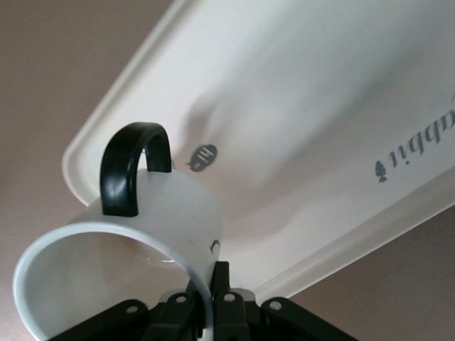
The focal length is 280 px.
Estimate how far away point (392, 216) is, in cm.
20.7
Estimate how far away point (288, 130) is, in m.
0.194
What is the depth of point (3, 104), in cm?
22.4
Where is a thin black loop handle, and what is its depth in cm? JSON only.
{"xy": [136, 136], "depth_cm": 12.5}
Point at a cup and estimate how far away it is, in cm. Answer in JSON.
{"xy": [147, 237], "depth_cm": 11.4}
